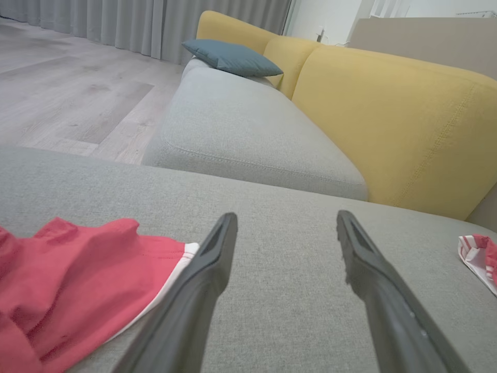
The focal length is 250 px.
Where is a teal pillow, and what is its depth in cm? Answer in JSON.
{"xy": [229, 57], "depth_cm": 143.4}
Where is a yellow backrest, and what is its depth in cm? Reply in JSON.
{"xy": [424, 122], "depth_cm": 61.0}
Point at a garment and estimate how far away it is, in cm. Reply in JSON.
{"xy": [54, 288], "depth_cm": 13.9}
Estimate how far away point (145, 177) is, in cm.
32.4
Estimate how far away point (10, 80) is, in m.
1.263
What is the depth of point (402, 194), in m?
0.666
